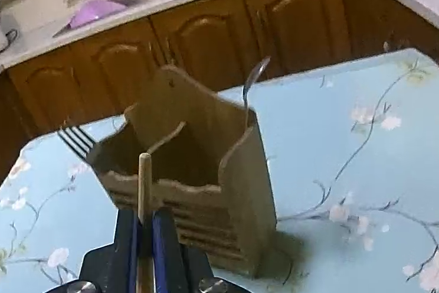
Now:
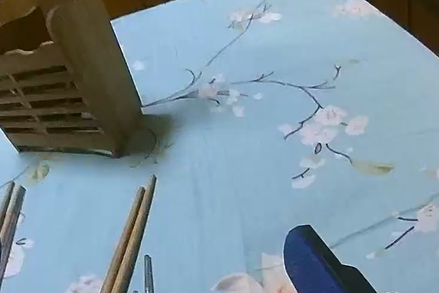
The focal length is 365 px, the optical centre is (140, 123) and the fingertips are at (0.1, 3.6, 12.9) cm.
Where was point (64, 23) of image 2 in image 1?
[234, 169]
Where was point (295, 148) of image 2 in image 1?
[414, 291]
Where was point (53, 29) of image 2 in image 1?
[223, 176]
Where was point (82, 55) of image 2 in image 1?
[243, 195]
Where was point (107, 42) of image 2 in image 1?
[260, 172]
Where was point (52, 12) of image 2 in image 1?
[225, 160]
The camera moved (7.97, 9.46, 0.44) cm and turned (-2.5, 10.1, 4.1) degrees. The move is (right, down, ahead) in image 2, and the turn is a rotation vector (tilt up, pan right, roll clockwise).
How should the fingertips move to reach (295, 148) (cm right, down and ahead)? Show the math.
In image 1: (414, 291)
Lens distortion: too large to triangulate
Depth ≈ 24.8 cm
Right of the camera ≈ 11.2 cm
Down from the camera ≈ 1.8 cm
From the fingertips = (right, down, depth) − fingertips = (11.2, 1.8, 24.8) − (0.1, 3.6, 12.9) = (11.1, -1.8, 11.9) cm
Between the fingers? no
